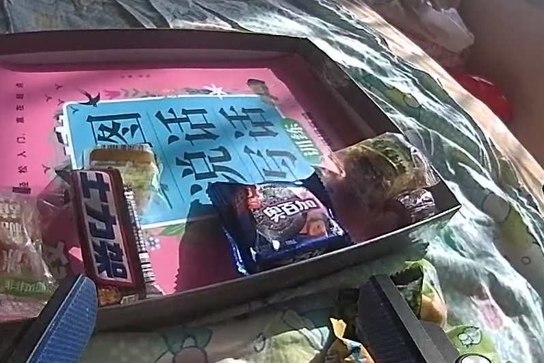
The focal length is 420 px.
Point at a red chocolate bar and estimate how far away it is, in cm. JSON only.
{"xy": [110, 239], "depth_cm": 17.9}
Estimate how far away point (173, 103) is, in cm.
30.9
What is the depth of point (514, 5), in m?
1.392
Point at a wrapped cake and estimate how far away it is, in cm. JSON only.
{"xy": [384, 170], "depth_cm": 26.6}
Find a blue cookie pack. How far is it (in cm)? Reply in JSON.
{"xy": [278, 226], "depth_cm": 21.5}
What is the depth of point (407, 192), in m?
0.267
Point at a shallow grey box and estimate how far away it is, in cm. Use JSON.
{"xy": [138, 38], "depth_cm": 32.8}
